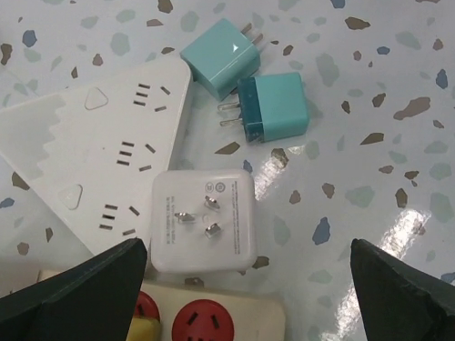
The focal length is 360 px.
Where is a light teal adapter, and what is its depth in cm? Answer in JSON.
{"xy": [219, 57], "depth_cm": 24.7}
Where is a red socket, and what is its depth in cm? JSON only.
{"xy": [215, 335], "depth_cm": 20.5}
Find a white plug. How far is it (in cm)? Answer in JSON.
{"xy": [204, 221], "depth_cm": 18.9}
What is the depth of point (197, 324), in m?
0.207
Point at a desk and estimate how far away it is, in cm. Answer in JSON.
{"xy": [442, 103], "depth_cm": 26.3}
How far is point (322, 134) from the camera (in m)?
0.261
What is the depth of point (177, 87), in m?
0.241
